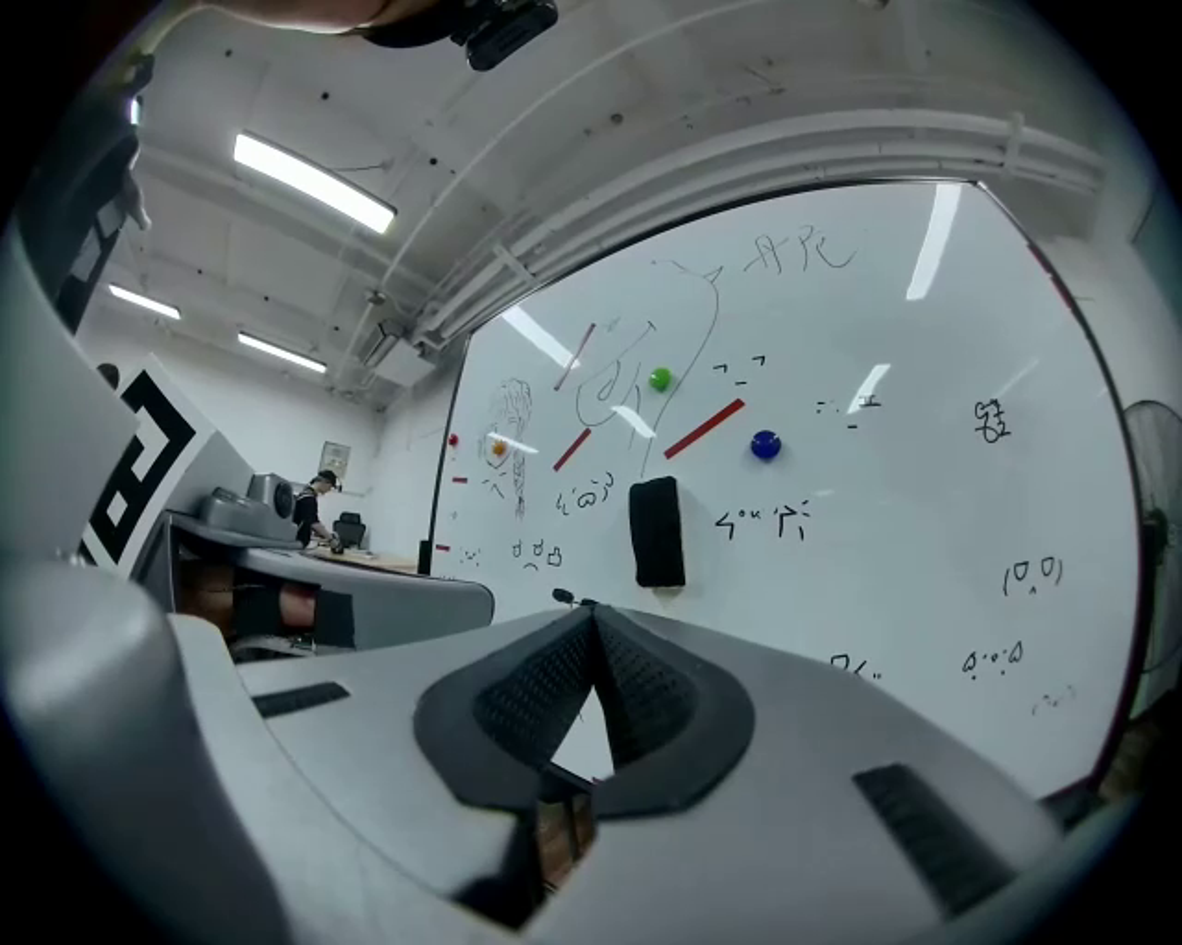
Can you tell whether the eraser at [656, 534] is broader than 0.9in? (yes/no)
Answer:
Yes
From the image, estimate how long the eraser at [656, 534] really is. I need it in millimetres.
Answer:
Estimated 113mm.
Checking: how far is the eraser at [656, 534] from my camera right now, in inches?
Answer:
Somewhere near 11.1in.
